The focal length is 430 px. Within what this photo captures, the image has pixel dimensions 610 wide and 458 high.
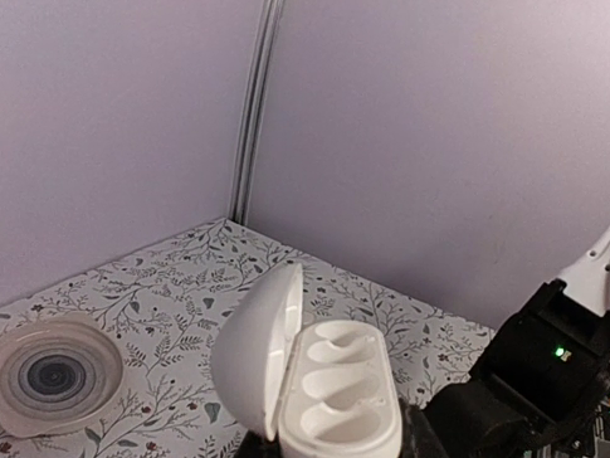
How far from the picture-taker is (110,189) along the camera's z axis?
66.1cm

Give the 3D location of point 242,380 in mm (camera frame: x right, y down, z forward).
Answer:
(-12, 29, 77)

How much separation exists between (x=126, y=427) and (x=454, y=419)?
1.243ft

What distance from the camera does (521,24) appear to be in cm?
60.3

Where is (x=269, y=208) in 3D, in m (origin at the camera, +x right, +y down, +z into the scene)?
(-0.079, -0.047, 0.965)

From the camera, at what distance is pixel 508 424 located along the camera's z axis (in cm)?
18.8

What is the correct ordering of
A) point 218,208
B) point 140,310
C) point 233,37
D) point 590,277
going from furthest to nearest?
1. point 218,208
2. point 233,37
3. point 140,310
4. point 590,277

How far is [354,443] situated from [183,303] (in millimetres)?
621

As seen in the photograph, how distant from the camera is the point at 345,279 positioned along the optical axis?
814 mm

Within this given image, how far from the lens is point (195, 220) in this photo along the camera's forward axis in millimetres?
895

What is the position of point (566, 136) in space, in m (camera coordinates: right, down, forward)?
(0.440, -0.153, 0.618)

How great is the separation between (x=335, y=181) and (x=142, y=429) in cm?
59.8

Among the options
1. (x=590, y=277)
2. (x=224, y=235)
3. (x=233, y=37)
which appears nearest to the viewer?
(x=590, y=277)

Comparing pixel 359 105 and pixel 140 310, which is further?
pixel 359 105

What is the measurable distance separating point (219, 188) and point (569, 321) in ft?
2.614

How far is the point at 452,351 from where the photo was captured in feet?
2.147

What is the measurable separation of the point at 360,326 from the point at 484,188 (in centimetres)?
69.0

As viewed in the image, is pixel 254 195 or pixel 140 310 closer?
pixel 140 310

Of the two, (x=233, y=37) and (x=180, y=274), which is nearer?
(x=180, y=274)

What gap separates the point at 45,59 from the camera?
0.473 meters

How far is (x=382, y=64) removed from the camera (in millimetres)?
748

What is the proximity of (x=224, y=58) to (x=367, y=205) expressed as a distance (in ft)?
1.336

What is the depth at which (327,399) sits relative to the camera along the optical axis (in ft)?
0.274
